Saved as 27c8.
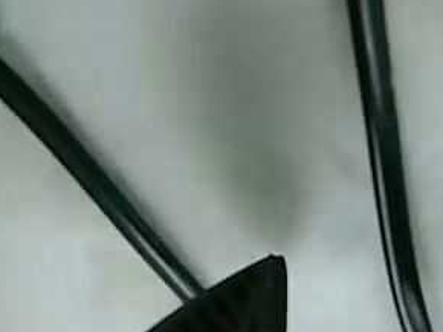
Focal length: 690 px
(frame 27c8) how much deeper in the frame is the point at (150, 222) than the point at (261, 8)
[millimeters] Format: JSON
{"answer_mm": 25}
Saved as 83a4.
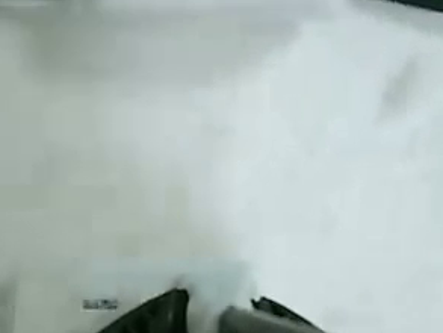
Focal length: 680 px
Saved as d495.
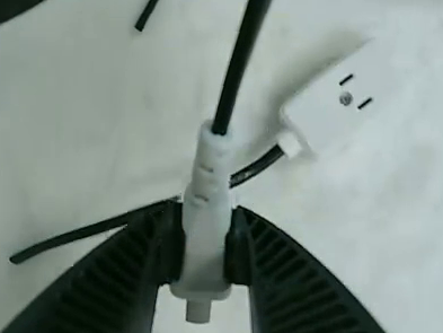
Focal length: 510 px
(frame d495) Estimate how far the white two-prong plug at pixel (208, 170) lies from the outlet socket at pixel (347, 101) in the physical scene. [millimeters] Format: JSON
{"answer_mm": 114}
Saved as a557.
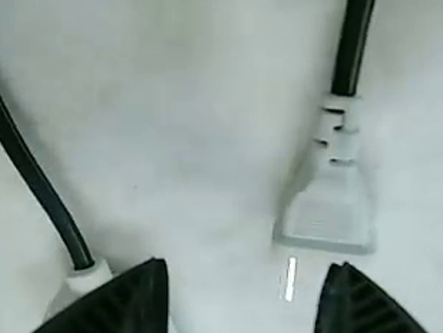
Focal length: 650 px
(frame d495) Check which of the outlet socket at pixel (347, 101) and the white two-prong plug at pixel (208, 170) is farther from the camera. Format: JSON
{"answer": "outlet socket"}
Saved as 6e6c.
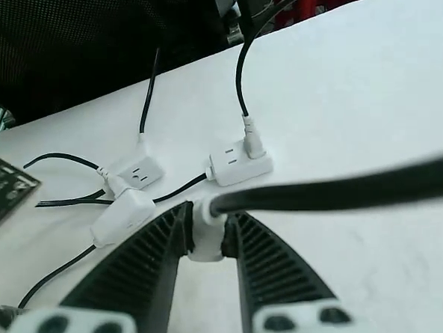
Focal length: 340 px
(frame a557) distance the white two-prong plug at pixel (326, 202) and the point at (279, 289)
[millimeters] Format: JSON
{"answer_mm": 29}
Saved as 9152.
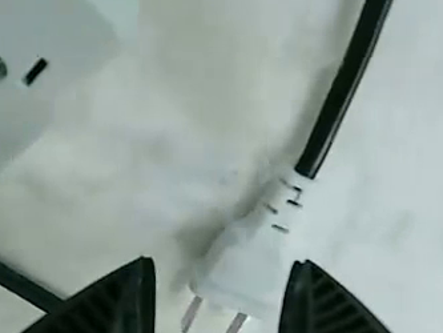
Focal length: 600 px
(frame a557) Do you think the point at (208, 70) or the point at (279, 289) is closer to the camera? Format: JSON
{"answer": "point at (208, 70)"}
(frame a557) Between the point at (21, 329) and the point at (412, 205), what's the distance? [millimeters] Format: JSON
{"answer_mm": 116}
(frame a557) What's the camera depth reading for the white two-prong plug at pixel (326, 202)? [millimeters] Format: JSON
{"answer_mm": 161}
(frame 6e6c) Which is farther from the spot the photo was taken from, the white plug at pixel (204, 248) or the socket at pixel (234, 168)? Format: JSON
{"answer": "socket"}
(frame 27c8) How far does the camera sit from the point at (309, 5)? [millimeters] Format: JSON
{"answer_mm": 106}
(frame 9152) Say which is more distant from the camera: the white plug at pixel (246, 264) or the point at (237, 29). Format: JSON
{"answer": "white plug at pixel (246, 264)"}
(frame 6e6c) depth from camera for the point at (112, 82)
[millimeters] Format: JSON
{"answer_mm": 439}
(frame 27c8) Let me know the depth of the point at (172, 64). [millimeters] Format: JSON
{"answer_mm": 115}
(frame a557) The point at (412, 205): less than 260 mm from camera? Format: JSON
{"answer": true}
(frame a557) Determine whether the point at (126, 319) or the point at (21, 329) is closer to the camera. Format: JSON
{"answer": "point at (126, 319)"}
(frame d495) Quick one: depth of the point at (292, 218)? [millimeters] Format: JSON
{"answer_mm": 227}
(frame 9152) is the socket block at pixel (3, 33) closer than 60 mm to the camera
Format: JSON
{"answer": false}
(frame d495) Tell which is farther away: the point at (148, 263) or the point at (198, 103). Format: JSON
{"answer": "point at (198, 103)"}
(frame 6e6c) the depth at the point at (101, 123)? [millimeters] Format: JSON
{"answer_mm": 388}
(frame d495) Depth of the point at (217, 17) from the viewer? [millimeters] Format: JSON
{"answer_mm": 242}
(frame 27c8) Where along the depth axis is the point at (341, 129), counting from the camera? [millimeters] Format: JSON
{"answer_mm": 114}
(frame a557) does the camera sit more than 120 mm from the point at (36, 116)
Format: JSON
{"answer": true}
